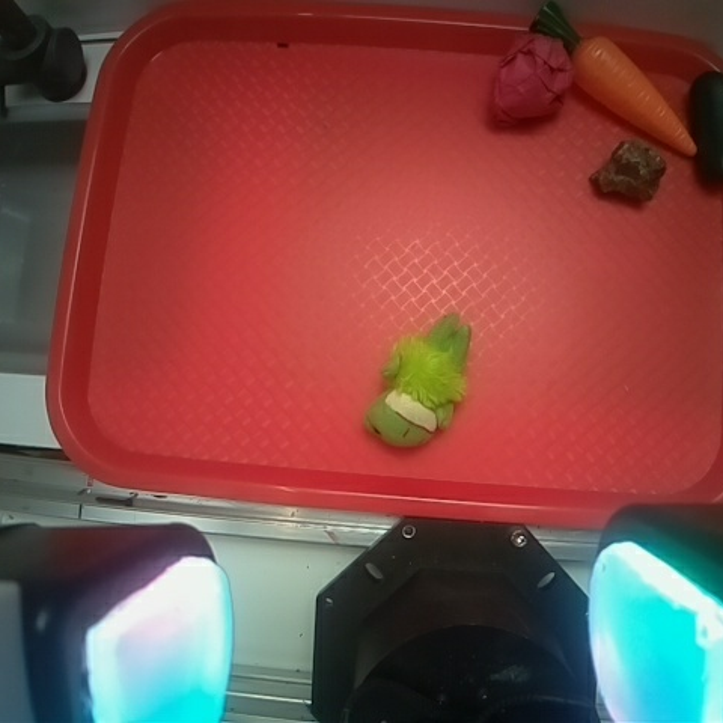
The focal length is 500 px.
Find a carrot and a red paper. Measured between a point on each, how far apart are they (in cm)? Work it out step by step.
Carrot: pixel (628, 88), depth: about 28.9 cm
Red paper: pixel (527, 82), depth: about 27.2 cm
Difference across the image: about 6.8 cm
Depth difference = 28.9 - 27.2 = 1.7 cm
Distance = sqrt(difference across the image^2 + depth difference^2) = sqrt(6.8^2 + 1.7^2) = 7.0 cm
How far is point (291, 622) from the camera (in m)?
0.283
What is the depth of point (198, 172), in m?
0.309
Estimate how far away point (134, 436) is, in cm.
29.5
